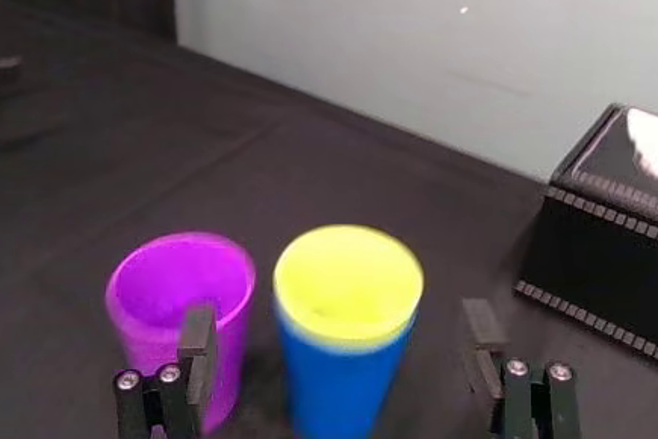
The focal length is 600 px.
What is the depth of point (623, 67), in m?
0.661
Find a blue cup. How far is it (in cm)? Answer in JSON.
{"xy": [348, 282], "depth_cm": 28.9}
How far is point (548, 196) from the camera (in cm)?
33.9
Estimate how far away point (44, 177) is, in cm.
47.3
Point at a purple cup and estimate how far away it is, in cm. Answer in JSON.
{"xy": [177, 271], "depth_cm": 29.9}
